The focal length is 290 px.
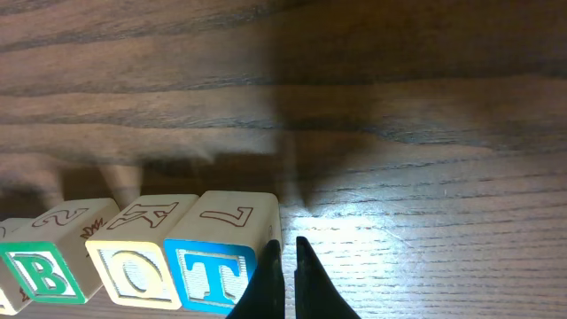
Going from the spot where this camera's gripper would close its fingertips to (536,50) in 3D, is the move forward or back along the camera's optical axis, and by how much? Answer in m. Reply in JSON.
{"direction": "back", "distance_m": 0.020}

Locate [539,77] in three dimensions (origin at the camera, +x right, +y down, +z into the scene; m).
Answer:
(0.070, -0.022, 0.077)

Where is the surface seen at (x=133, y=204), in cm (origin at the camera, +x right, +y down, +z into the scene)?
(-5.9, 1.9, 11.5)

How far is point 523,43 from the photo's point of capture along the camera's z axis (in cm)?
7.5

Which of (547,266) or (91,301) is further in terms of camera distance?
(91,301)

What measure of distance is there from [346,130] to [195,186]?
0.063 m

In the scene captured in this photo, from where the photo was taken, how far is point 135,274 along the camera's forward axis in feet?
0.318

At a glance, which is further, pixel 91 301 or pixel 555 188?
pixel 91 301

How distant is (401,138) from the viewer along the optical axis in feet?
0.298

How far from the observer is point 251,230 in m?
0.088

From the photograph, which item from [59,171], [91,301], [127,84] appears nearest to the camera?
[127,84]

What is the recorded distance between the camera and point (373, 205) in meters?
0.102

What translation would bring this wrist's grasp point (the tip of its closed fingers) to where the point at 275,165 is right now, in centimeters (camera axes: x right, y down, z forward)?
(-0.2, -3.2, 0.9)

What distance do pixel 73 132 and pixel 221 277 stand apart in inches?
3.44

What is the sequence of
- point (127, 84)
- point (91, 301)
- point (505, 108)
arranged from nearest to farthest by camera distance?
point (505, 108) → point (127, 84) → point (91, 301)

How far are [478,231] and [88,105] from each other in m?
0.150

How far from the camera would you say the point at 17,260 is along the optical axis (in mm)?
108

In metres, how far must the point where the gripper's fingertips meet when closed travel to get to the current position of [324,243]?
0.025

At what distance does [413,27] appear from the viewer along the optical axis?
7.9 centimetres

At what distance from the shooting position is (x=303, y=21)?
8.4 centimetres

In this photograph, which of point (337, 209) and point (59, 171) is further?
point (59, 171)

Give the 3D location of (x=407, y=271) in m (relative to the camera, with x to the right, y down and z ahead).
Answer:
(0.048, 0.044, 0.109)

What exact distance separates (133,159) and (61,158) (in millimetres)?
37

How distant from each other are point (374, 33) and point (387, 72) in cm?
1.2

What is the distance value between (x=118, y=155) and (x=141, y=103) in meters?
0.027

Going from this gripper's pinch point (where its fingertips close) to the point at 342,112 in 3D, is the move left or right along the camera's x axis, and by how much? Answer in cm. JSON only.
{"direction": "right", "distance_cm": 2.0}

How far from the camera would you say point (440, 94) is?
8.4 centimetres
